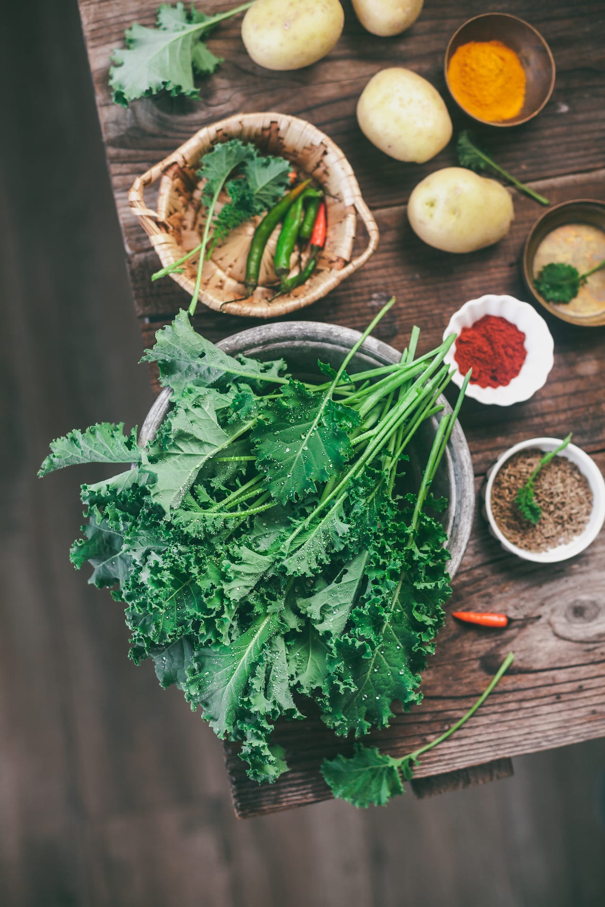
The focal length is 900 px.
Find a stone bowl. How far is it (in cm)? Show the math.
Location: (367, 356)
Edge pixels: (242, 332), (473, 487)
Size in pixels = sqrt((473 - 242)^2 + (487 - 332)^2) = 278 px
Actual size ≈ 18.9 cm
Distance from the camera = focal length * actual size / size in pixels = 900 * 18.9 / 278 = 61.2 cm
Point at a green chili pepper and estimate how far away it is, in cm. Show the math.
Location: (266, 234)
Edge pixels: (246, 290), (306, 180)
Size in pixels = sqrt((306 - 246)^2 + (290 - 180)^2) = 125 px
Actual size ≈ 9.5 cm
Distance from the camera = focal length * actual size / size in pixels = 900 * 9.5 / 125 = 68.4 cm
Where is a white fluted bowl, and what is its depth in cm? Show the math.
Location: (532, 347)
Edge pixels: (483, 295), (529, 398)
Size in pixels = sqrt((529 - 483)^2 + (398 - 295)^2) = 113 px
Actual size ≈ 8.4 cm
Distance from the camera = focal length * actual size / size in pixels = 900 * 8.4 / 113 = 66.9 cm
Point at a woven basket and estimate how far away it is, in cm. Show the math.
Location: (233, 251)
Edge pixels: (137, 215), (371, 215)
Size in pixels = 371 - 137 = 234 px
Actual size ≈ 17.0 cm
Distance from the camera = focal length * actual size / size in pixels = 900 * 17.0 / 234 = 65.4 cm
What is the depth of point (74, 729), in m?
0.951
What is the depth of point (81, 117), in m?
0.905
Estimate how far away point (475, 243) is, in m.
0.685
